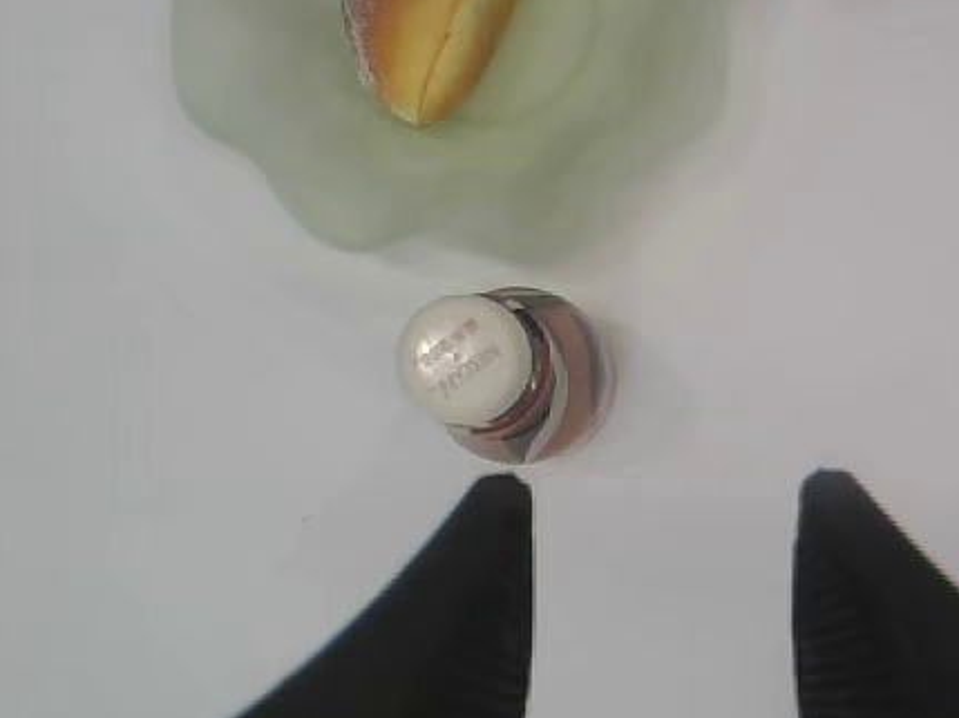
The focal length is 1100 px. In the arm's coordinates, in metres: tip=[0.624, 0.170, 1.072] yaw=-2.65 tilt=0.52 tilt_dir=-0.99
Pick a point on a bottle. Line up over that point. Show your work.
Bottle: pixel (510, 367)
Where the gripper would land: (690, 467)
Offset right in the picture ≈ -0.043 m
Offset up in the picture ≈ 0.028 m
Picture right, in the arm's axes = (cos(yaw), sin(yaw)) = (cos(-2.65), sin(-2.65)) = (-0.882, -0.472)
Picture up, in the arm's axes = (-sin(yaw), cos(yaw)) = (0.472, -0.882)
Move = offset right × picture right + offset up × picture up = -0.043 × (-0.882, -0.472) + 0.028 × (0.472, -0.882) = (0.051, -0.004) m
Target = tip + move = (0.624, 0.170) + (0.051, -0.004) = (0.675, 0.166) m
Length of the move = √(0.051² + (-0.004)²) = 0.051 m
Lined up already (within 0.02 m)? 0.051 ≥ 0.02, so no
